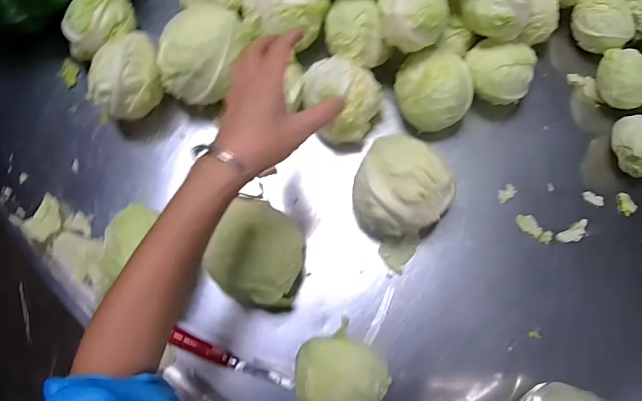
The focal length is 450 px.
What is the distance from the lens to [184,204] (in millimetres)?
311

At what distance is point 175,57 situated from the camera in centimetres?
48.9

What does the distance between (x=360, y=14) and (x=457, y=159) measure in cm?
22.2

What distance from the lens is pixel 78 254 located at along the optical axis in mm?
540

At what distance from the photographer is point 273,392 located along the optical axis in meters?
0.496

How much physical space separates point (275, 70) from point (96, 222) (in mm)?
366

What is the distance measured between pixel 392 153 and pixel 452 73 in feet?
0.409

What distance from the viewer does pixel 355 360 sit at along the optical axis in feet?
1.409

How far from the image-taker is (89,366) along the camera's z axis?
272mm

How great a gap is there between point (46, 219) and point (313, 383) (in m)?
0.419

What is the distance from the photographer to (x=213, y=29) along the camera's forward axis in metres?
0.489

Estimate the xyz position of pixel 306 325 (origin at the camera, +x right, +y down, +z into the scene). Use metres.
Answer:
(-0.019, 0.150, 0.526)

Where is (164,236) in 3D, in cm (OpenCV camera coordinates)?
(-11.0, 2.6, 30.1)

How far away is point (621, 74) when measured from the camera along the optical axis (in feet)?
1.663

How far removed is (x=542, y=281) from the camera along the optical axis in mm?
521

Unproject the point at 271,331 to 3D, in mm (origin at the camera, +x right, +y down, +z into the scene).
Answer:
(-61, 159, 530)
